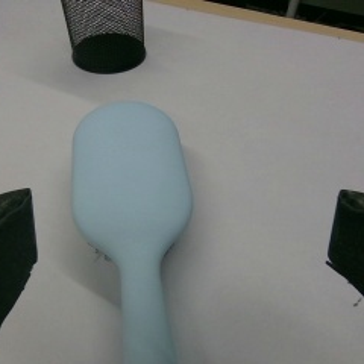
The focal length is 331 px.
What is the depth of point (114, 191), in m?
0.18
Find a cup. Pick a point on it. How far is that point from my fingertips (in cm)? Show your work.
Where the fingertips would meet: at (178, 200), depth: about 11.2 cm
Cup: at (106, 30), depth: about 31.4 cm
Forward = object depth - fingertip depth = 31.4 - 11.2 = 20.2 cm
Right of the fingertips: about -5.2 cm
Down from the fingertips: about -15.0 cm
Straight-line distance = sqrt(forward^2 + right^2 + down^2) = sqrt(20.2^2 + (-5.2)^2 + (-15.0)^2) = 25.7 cm
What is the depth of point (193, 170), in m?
0.25
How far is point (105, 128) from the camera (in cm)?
21.8
